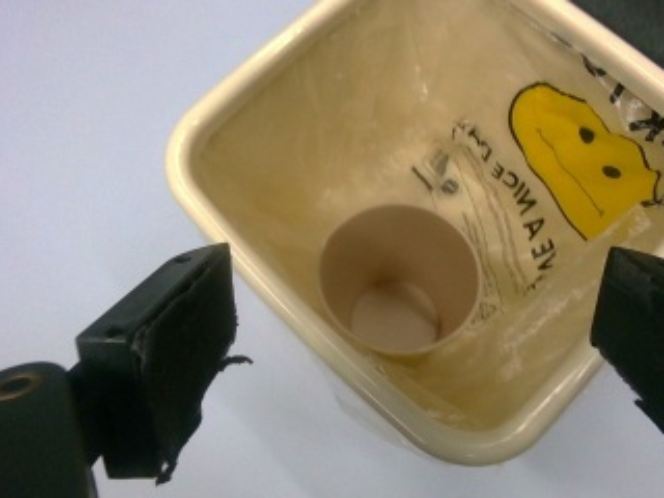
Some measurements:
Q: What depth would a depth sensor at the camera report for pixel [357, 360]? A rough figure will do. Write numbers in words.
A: thirteen centimetres
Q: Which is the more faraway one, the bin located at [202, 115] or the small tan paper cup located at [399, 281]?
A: the small tan paper cup
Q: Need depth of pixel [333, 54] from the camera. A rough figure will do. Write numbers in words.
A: nineteen centimetres
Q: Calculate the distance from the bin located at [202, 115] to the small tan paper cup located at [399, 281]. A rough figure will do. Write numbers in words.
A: sixteen centimetres
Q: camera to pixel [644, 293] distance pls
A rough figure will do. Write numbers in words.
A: eight centimetres
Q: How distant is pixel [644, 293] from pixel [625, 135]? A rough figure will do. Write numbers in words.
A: thirteen centimetres
